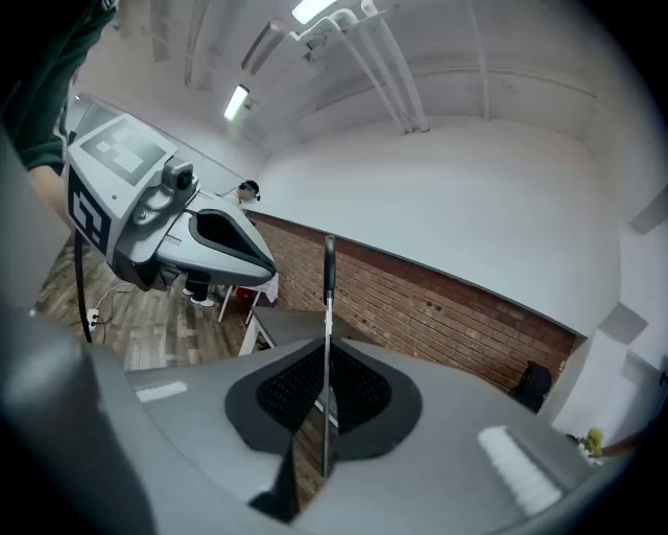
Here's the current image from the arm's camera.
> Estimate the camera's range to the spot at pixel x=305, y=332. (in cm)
Depth: 83.6 cm.
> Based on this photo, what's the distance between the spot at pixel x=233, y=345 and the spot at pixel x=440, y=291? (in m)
roughly 1.880 m
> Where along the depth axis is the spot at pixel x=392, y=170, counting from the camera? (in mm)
About 1351 mm from the camera.
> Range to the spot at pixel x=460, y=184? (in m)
It's about 0.946 m away.
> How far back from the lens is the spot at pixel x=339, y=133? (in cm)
I'd say 213.2 cm.
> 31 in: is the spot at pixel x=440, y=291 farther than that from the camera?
Yes.
